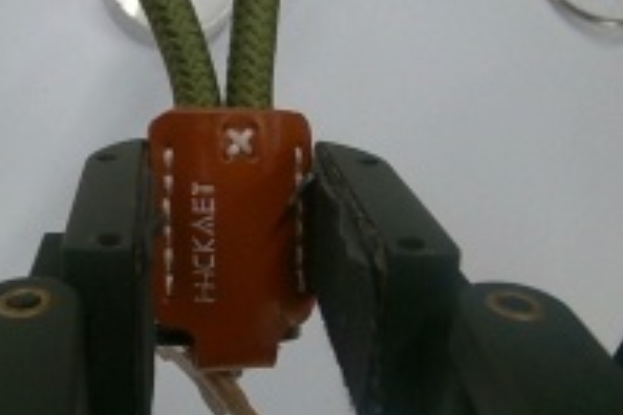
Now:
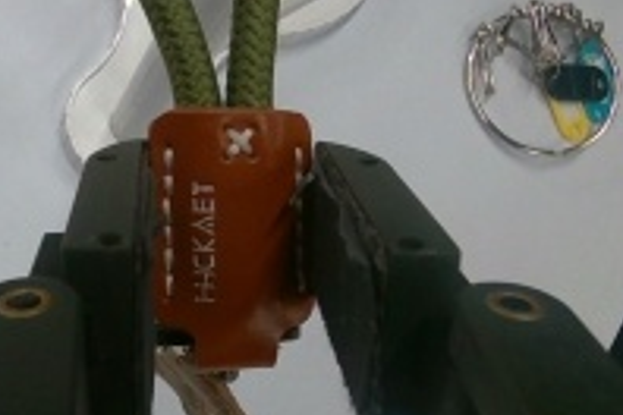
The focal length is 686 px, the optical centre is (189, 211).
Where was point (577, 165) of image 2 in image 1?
out of view
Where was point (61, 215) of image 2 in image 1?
[99, 65]
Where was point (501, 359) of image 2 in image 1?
on the gripper
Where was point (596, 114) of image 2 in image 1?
out of view
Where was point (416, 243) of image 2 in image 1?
on the gripper
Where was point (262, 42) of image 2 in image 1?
on the gripper
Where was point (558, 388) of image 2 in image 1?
on the gripper
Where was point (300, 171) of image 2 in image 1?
on the gripper
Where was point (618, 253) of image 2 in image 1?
out of view
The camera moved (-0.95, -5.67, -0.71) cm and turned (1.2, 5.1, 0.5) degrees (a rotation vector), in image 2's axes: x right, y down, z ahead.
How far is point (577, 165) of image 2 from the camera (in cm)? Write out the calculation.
Same point in image 1: out of view, so can't triangulate
Estimated depth: about 38.6 cm
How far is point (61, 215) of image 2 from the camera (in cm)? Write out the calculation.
Same point in image 1: (99, 65)
Lens distortion: small
Without the rotation = (99, 65) rotated by (-1.2, -5.1, -0.5) degrees = (35, 79)
Shift in y = 79 - 215 = -136 px
Pixels from centre = 79 - 211 = -132 px
Depth = (focal length * move down - pixels from centre * move ahead) / shift = (686 * (-5.67) - (-132) * (-0.71)) / (-136) = (-3889.62 - 93.72) / (-136) = -3983.34 / (-136) = 29.3 cm
